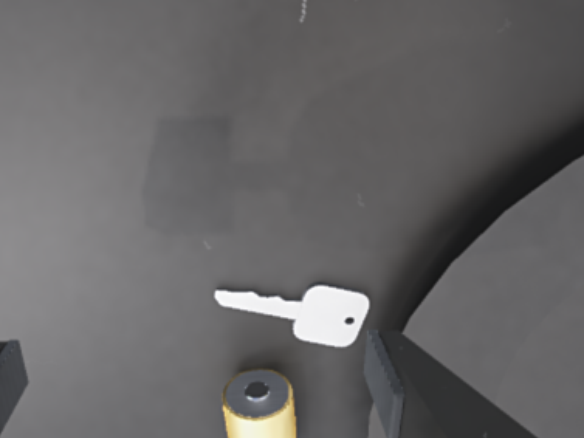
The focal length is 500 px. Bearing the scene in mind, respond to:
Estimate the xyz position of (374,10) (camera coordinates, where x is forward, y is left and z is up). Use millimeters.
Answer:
(144, -23, 60)

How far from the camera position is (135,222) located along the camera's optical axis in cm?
16.2

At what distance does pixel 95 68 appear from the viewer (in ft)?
0.46

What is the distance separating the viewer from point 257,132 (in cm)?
15.5

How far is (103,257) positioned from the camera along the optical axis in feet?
0.55

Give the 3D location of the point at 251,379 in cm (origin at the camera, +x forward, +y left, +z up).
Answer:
(18.8, 1.6, -6.1)

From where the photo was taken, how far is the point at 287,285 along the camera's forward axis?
18.0 cm

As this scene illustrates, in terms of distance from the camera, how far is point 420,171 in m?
0.17

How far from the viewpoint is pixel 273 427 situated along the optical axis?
0.17 m

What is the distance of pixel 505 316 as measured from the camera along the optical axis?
0.18 meters
